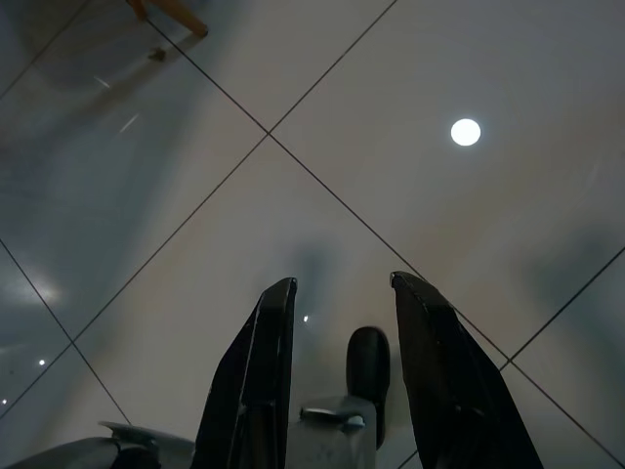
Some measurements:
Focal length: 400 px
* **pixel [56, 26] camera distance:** 39.0 in
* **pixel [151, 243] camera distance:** 32.1 in
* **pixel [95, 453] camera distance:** 14.3 in
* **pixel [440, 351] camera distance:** 3.0 in
